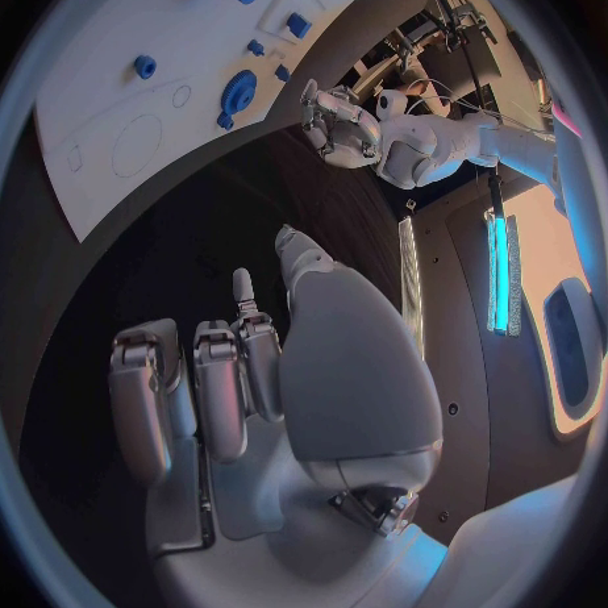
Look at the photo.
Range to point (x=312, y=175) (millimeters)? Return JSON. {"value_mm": 1089}
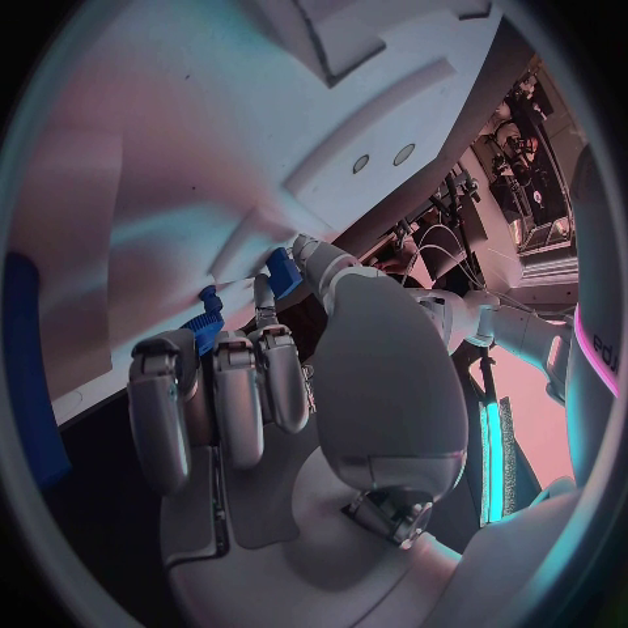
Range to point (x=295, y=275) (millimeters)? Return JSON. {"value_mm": 124}
